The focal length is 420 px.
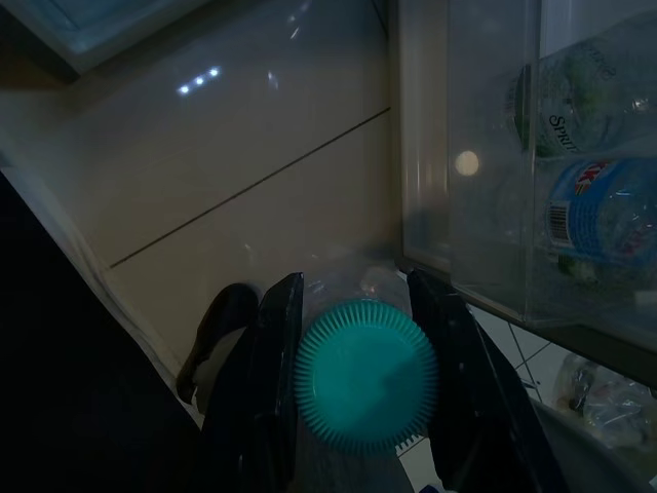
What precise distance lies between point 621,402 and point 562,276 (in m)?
0.711

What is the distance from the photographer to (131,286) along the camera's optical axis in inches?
24.98

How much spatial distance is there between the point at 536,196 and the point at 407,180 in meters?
0.358

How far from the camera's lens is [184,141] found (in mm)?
617

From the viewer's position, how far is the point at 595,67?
0.262 meters

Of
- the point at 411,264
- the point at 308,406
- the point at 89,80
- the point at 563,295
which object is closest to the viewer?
the point at 308,406

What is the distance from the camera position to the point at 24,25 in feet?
1.284

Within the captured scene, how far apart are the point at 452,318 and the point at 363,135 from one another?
0.633m

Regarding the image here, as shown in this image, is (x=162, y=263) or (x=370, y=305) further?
(x=162, y=263)

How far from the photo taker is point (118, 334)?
651mm

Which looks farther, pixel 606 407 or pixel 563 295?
pixel 606 407

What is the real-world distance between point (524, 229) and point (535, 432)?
0.932 feet

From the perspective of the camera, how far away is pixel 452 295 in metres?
0.093

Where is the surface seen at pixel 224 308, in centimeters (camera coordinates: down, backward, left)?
(10.2, -66.4, 16.7)

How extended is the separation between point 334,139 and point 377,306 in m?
0.621

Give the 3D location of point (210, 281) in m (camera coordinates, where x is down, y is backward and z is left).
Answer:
(0.059, -0.662, 0.187)

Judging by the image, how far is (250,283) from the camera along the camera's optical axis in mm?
680

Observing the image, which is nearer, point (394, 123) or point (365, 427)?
point (365, 427)

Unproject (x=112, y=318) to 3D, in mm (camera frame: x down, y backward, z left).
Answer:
(115, -644, 334)

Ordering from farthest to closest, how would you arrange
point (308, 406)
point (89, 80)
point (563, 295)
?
point (89, 80)
point (563, 295)
point (308, 406)

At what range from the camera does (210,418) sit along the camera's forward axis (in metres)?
0.071

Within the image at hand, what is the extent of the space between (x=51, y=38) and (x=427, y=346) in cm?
51.0

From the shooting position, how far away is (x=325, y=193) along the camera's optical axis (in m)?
0.687
